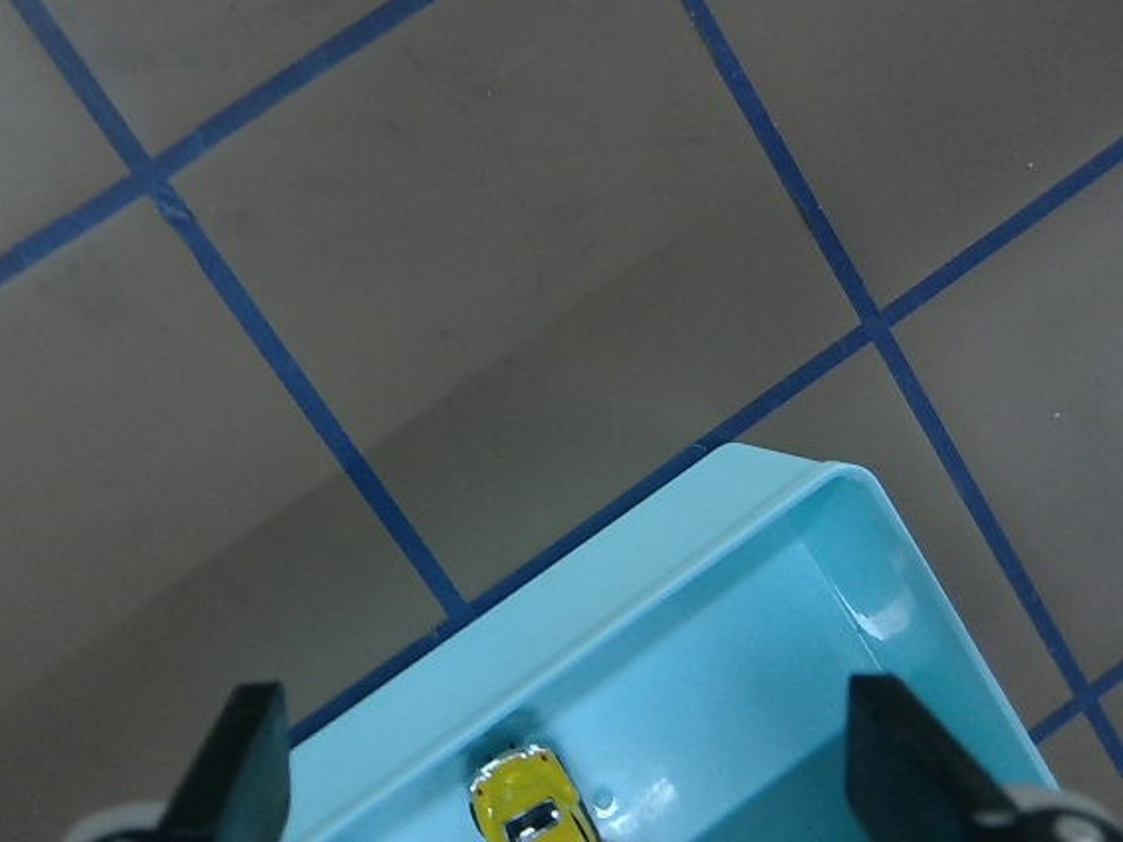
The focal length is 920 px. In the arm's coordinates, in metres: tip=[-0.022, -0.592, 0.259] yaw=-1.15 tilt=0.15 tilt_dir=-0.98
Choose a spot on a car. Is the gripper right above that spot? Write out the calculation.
Car: pixel (524, 797)
Where the gripper would land: (436, 457)
Offset right in the picture ≈ 0.033 m
Offset up in the picture ≈ -0.151 m
Picture right, in the arm's axes = (cos(yaw), sin(yaw)) = (cos(-1.15), sin(-1.15)) = (0.408, -0.913)
Picture up, in the arm's axes = (-sin(yaw), cos(yaw)) = (0.913, 0.408)
Move = offset right * picture right + offset up * picture up = 0.033 * (0.408, -0.913) + (-0.151) * (0.913, 0.408) = (-0.124, -0.092) m
Target = tip + move = (-0.022, -0.592) + (-0.124, -0.092) = (-0.146, -0.684) m
Length of the move = sqrt((-0.124)^2 + (-0.092)^2) = 0.154 m
Lined up (within 0.02 m)? 0.154 >= 0.02, so no
